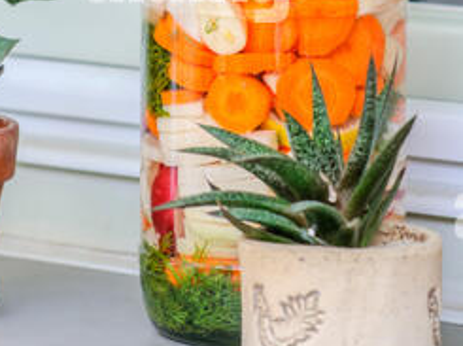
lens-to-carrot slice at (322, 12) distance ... 1153 millimetres.
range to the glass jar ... 1155 millimetres.
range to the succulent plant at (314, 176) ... 1079 millimetres.
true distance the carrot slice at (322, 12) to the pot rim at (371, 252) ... 147 millimetres.
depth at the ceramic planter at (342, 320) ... 1052 millimetres.
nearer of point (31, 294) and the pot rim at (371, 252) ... The pot rim at (371, 252).
